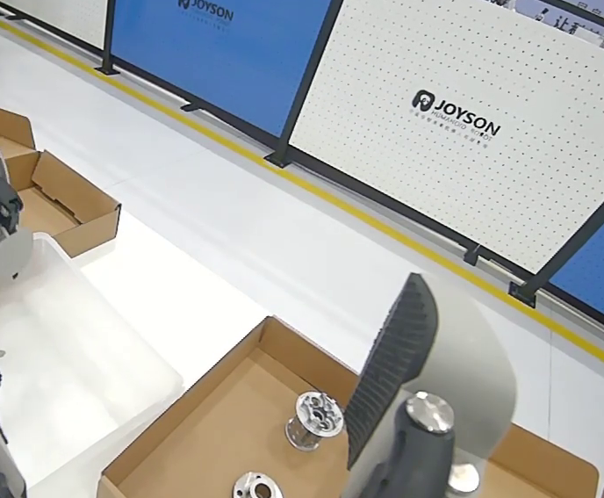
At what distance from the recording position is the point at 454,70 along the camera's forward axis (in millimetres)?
1857

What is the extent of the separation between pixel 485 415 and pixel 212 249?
5.257 ft

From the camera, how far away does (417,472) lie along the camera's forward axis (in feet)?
0.245

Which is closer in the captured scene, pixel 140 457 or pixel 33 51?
pixel 140 457

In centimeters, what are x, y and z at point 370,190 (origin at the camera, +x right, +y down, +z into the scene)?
(31.4, -25.6, 218.6)

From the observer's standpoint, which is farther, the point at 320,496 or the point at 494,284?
the point at 494,284

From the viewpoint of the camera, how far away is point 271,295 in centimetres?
156.1

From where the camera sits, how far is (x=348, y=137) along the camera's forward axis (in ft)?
6.966

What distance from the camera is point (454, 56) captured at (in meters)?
1.839

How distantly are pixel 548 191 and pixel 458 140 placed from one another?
1.283 ft

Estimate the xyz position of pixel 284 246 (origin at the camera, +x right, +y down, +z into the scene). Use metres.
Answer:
(-0.083, 0.014, 1.813)

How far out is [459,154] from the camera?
6.467ft

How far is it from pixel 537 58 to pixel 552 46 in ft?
0.194

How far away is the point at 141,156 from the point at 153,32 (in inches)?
34.73

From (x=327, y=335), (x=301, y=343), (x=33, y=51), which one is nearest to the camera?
(x=301, y=343)

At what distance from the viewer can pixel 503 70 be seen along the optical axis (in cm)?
179.3

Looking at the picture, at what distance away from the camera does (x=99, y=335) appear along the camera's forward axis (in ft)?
1.665

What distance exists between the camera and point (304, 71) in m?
2.114

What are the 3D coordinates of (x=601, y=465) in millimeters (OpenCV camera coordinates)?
(954, 695, 1507)

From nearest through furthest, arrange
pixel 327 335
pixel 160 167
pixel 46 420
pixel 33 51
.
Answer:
pixel 46 420 → pixel 327 335 → pixel 160 167 → pixel 33 51

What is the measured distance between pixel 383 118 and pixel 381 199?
386 millimetres

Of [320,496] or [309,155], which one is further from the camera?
[309,155]

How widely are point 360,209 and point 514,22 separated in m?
0.985
